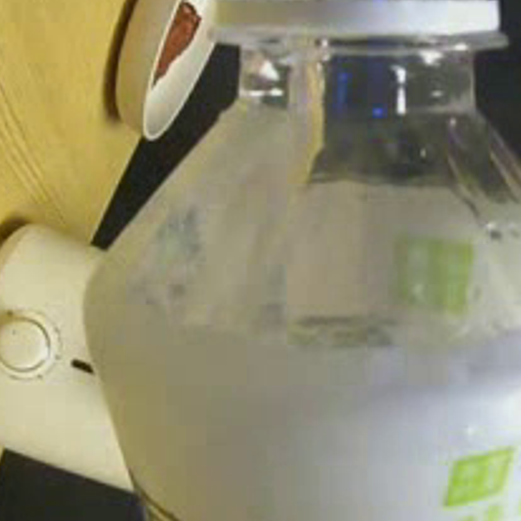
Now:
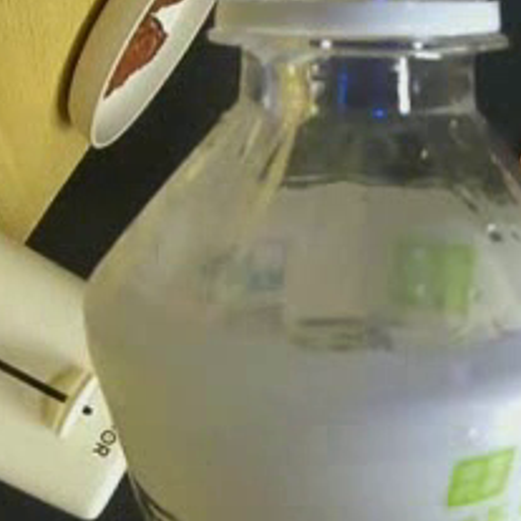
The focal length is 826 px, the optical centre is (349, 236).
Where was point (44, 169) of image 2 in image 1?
[100, 169]
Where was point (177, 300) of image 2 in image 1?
moved
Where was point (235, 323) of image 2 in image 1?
moved
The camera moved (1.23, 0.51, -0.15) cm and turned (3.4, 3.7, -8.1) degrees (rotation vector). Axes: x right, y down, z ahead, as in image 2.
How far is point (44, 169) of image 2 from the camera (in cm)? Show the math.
Match in image 1: (100, 169)
Lens distortion: too large to triangulate
Depth ≈ 53.4 cm
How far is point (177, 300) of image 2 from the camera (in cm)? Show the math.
Match in image 1: it moved, so can't triangulate
Depth ≈ 7.6 cm
